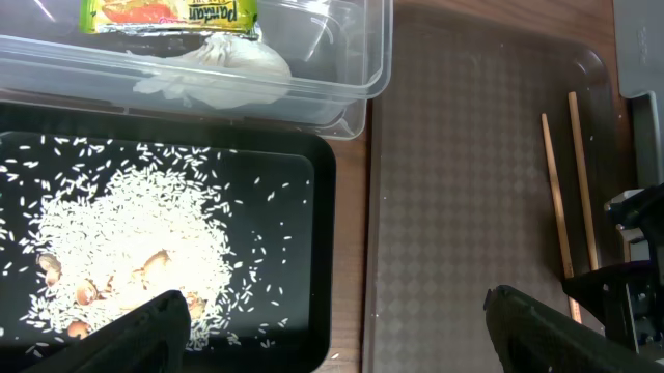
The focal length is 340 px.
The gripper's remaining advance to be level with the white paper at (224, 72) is 14.8 cm.
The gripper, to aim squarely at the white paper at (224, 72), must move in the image up.
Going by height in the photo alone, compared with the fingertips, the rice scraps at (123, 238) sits higher.
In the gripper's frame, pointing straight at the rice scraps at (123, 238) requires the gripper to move down.
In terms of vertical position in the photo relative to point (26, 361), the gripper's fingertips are further up.
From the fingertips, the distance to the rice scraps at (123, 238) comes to 23.7 cm.
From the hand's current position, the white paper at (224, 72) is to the left.
